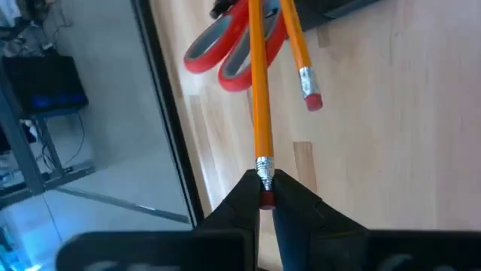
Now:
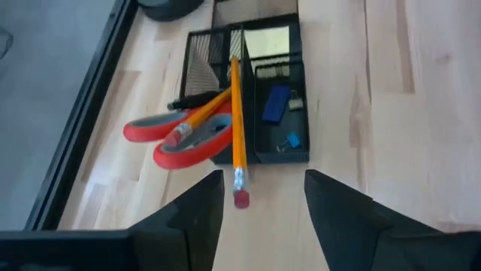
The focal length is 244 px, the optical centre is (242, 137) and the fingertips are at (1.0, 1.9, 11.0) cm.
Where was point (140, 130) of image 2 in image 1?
[198, 61]
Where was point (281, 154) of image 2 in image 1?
[354, 1]
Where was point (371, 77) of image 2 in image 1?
out of view
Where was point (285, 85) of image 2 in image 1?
out of view
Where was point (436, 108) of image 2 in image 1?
out of view
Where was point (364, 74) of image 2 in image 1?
out of view
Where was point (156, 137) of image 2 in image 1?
[215, 61]
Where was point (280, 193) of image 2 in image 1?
[364, 45]
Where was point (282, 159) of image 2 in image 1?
[357, 5]
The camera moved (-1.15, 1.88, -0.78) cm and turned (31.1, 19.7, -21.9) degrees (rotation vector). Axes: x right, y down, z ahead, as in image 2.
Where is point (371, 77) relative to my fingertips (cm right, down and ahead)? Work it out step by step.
Same point in image 1: out of view, so can't triangulate
Depth ≈ 27.6 cm
Right of the camera ≈ 14.7 cm
Down from the camera ≈ -6.9 cm
From the fingertips = (right, down, depth) − fingertips = (14.7, -6.9, 27.6) − (1.0, 1.9, 11.0) = (13.7, -8.8, 16.6) cm
Is that point where the fingertips would close? no
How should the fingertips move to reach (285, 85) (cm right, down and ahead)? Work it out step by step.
Same point in image 1: out of view, so can't triangulate
Depth ≈ 29.2 cm
Right of the camera = (x − centre x) × depth / focal length = (285 − 242) × 29.2 / 244 = 5.1 cm
Down from the camera = (y − centre y) × depth / focal length = (85 − 137) × 29.2 / 244 = -6.2 cm
From the fingertips = (right, down, depth) − fingertips = (5.1, -6.2, 29.2) − (1.0, 1.9, 11.0) = (4.1, -8.1, 18.2) cm
Is that point where the fingertips would close? no
